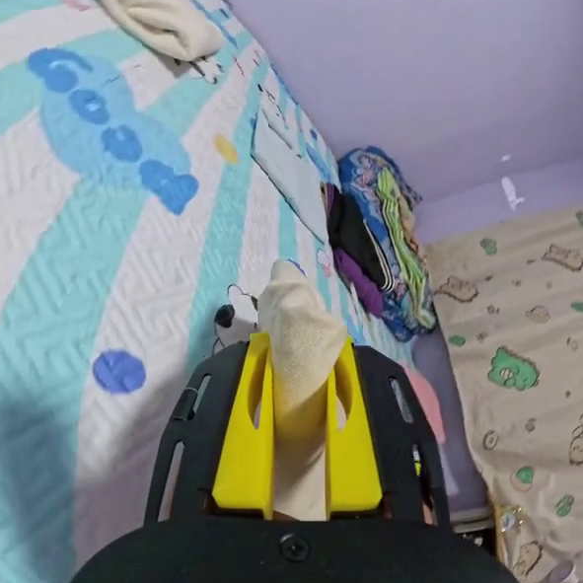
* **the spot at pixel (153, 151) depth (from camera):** 0.32 m
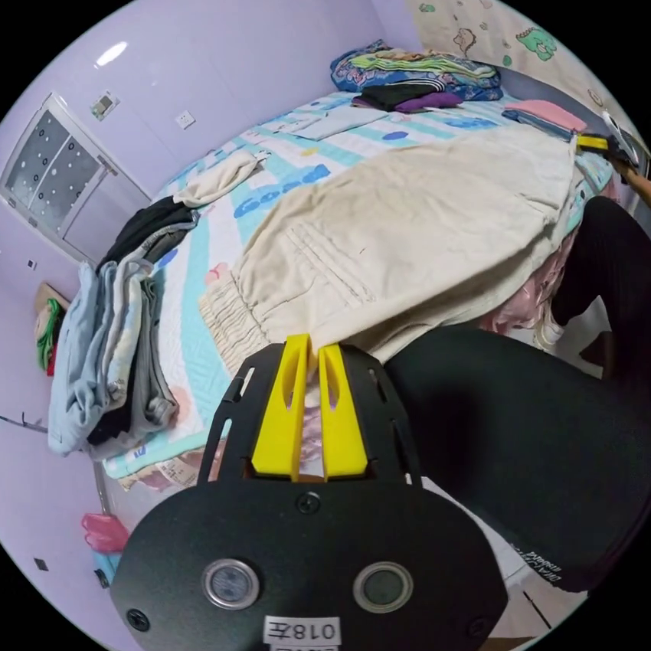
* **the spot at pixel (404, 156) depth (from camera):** 0.34 m
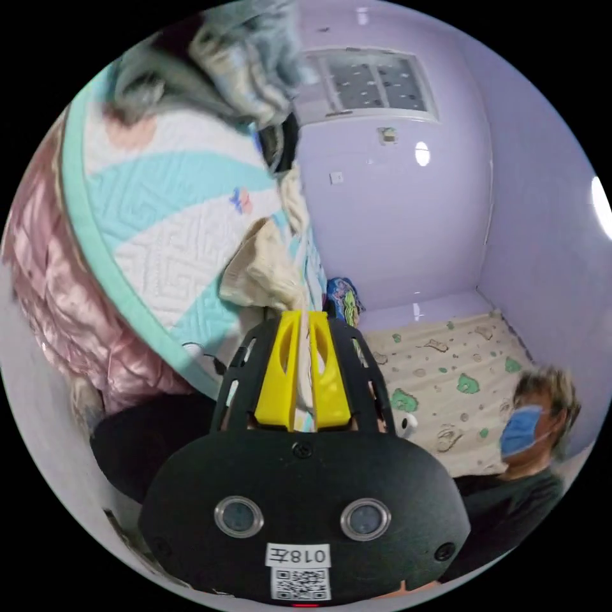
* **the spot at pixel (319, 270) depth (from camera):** 1.83 m
